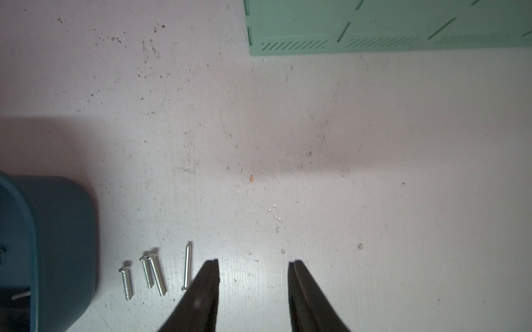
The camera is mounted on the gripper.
To point right at the green file organizer @ (302, 28), I need to shift 1 inch to the right and 4 inches up.
The approach-axis offset between the TCP and the green file organizer @ (302, 28) is 5 inches.
